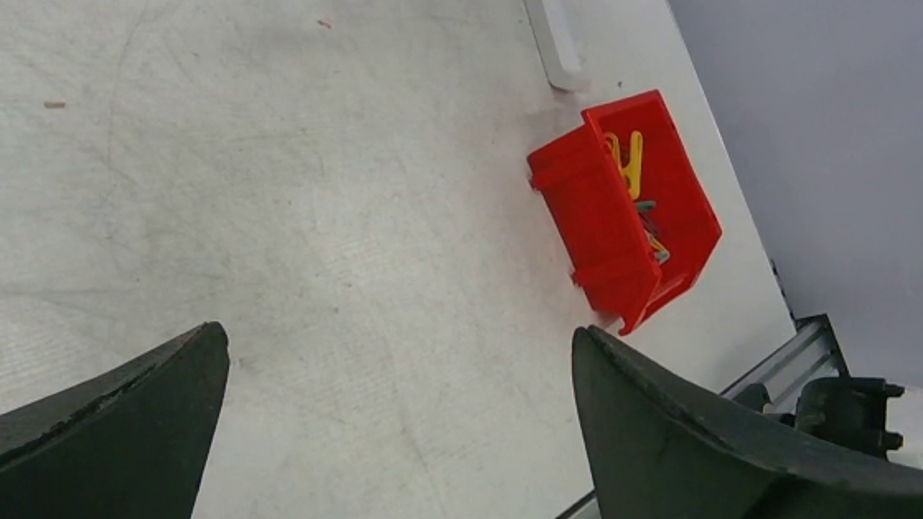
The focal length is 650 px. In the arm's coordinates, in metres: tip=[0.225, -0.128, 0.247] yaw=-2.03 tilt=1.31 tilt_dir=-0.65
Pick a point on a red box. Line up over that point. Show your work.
Red box: at (579, 180)
Where the gripper would land: (149, 426)
Error right in the image ≈ 0.288 m
Error up in the image ≈ 0.210 m
Image right, in the arm's axes = (cos(yaw), sin(yaw)) = (cos(-2.03), sin(-2.03)) = (-0.443, -0.896)
Image up, in the arm's axes = (-sin(yaw), cos(yaw)) = (0.896, -0.443)
Move = error right × image right + error up × image up = 0.288 × (-0.443, -0.896) + 0.210 × (0.896, -0.443) = (0.061, -0.351) m
Target = tip + move = (0.225, -0.128) + (0.061, -0.351) = (0.286, -0.479) m
Distance to move = √(0.061² + (-0.351)²) = 0.356 m
Lined up to begin with (within 0.02 m)? 0.356 ≥ 0.02, so no
